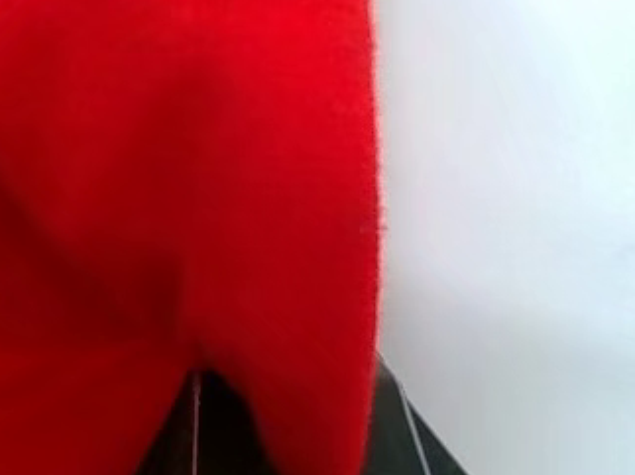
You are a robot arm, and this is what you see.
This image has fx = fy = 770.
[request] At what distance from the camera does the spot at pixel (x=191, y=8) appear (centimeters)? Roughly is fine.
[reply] The distance between the lens and the spot at pixel (x=191, y=8) is 8 cm.
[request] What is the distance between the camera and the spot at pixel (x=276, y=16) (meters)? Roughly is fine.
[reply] Relative to the camera, the spot at pixel (x=276, y=16) sits at a depth of 0.07 m.
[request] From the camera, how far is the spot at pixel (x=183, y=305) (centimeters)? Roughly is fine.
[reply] The distance between the lens and the spot at pixel (x=183, y=305) is 8 cm.
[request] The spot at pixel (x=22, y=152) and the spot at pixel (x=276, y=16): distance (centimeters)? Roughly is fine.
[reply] The vector from the spot at pixel (x=22, y=152) to the spot at pixel (x=276, y=16) has a length of 3 cm.
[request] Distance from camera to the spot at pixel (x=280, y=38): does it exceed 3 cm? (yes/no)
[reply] yes
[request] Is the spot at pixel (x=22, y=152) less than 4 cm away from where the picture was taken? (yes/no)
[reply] no
